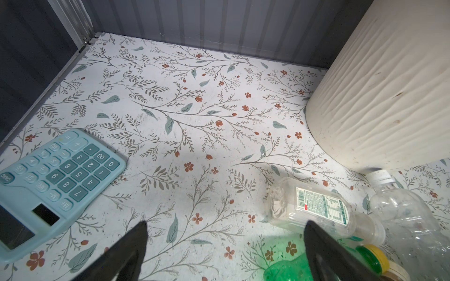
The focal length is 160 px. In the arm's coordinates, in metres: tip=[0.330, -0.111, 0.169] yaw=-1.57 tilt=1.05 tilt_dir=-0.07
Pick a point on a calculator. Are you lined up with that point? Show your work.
Calculator: at (50, 184)
Spot straight below the gripper: (210, 243)
Offset right in the picture ≈ -0.218 m
Offset up in the picture ≈ 0.063 m
Picture right, in the arm's axes = (cos(yaw), sin(yaw)) = (cos(-1.57), sin(-1.57)) = (0.001, -1.000)
Picture up, in the arm's axes = (-sin(yaw), cos(yaw)) = (1.000, 0.001)
Move = offset right · picture right + offset up · picture up = -0.218 · (0.001, -1.000) + 0.063 · (1.000, 0.001) = (0.063, 0.218) m
Target = tip + move = (0.330, -0.111) + (0.063, 0.218) = (0.393, 0.107) m
Length of the move = √(0.063² + 0.218²) = 0.227 m
Lined up (within 0.02 m)? 0.227 ≥ 0.02, so no
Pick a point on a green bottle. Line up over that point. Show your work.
Green bottle: at (285, 270)
Spot straight below the gripper: (210, 243)
Offset right in the picture ≈ 0.085 m
Offset up in the picture ≈ -0.027 m
Picture right, in the arm's axes = (cos(yaw), sin(yaw)) = (cos(-1.57), sin(-1.57)) = (0.001, -1.000)
Picture up, in the arm's axes = (-sin(yaw), cos(yaw)) = (1.000, 0.001)
Move = offset right · picture right + offset up · picture up = 0.085 · (0.001, -1.000) + (-0.027) · (1.000, 0.001) = (-0.027, -0.085) m
Target = tip + move = (0.330, -0.111) + (-0.027, -0.085) = (0.303, -0.196) m
Length of the move = √((-0.027)² + (-0.085)²) = 0.089 m
Lined up to begin with (within 0.02 m)? 0.089 ≥ 0.02, so no
